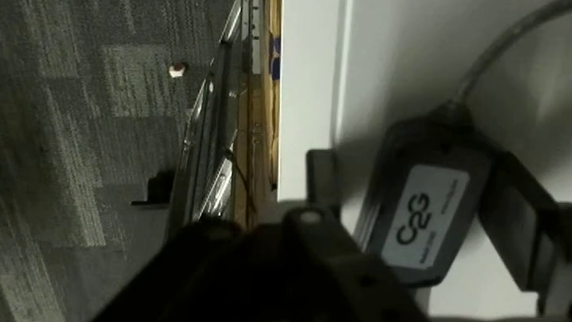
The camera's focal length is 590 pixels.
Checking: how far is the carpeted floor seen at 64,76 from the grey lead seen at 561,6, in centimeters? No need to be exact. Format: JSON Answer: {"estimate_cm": 173}
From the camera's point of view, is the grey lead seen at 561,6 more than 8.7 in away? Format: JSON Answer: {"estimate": false}
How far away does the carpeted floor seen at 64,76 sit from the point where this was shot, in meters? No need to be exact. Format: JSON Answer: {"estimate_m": 1.71}
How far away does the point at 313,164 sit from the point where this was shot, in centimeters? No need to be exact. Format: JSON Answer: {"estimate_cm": 16}
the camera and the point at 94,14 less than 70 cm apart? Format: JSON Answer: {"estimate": false}
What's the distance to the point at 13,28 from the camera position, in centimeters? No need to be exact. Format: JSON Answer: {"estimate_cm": 162}
